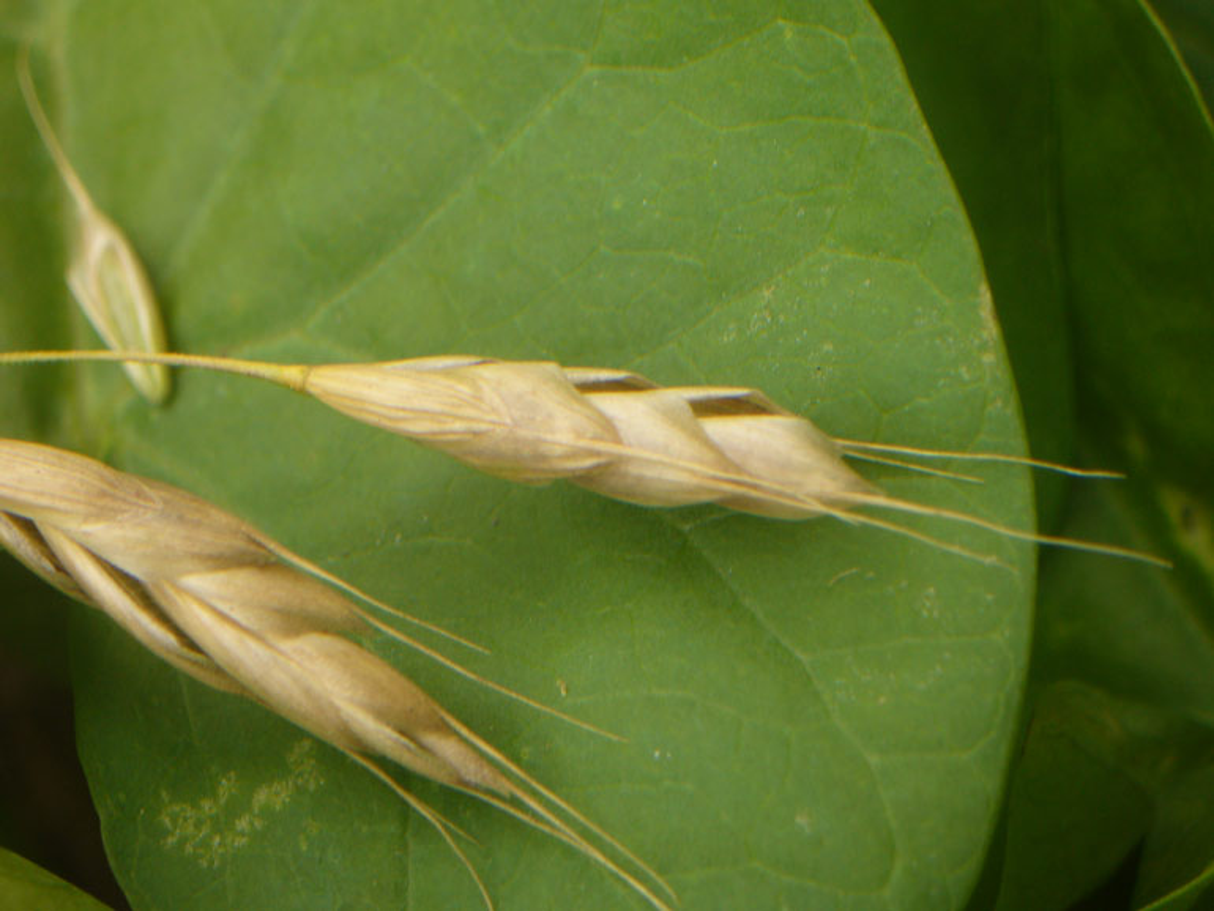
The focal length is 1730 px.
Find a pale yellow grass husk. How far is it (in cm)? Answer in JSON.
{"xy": [103, 264], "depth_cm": 6.0}
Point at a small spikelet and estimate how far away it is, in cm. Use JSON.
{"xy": [598, 434], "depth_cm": 4.9}
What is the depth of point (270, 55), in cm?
5.9
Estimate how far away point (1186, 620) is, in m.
0.067
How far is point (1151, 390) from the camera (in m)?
0.064
